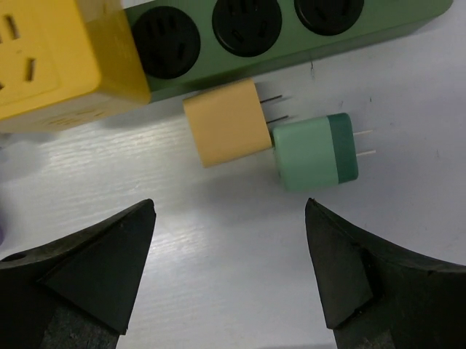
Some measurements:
is the green plug at x=315, y=153 left or right of the yellow plug at x=225, y=122 in this picture?
Answer:
right
Is the green plug at x=315, y=153 too wide to be grasped by fingers that can open only to 6.5 cm? Reply YES or NO.
Answer:
NO
Which direction in the image, down or up, should the yellow plug at x=225, y=122 be moved toward the green power strip?
Answer:
up
Down or up in the picture: which way must the green plug at x=315, y=153 go to end up at the green power strip?
Answer:
up
